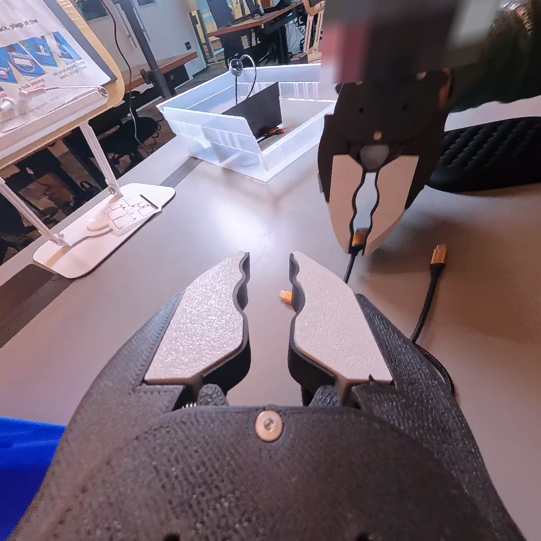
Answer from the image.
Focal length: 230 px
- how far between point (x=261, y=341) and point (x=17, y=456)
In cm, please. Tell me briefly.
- Just about 19.2 cm.
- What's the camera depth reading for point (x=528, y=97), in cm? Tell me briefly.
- Close to 21.8 cm.
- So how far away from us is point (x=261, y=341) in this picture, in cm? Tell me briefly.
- Somewhere near 21.2 cm.
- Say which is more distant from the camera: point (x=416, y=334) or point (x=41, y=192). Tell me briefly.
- Point (x=41, y=192) sits farther back.
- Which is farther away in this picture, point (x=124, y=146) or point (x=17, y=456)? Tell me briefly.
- My answer is point (x=124, y=146).
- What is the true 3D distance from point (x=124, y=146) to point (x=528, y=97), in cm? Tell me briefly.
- Straight line: 235.0 cm.
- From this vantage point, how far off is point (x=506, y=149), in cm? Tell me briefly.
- Roughly 27.5 cm from the viewpoint.
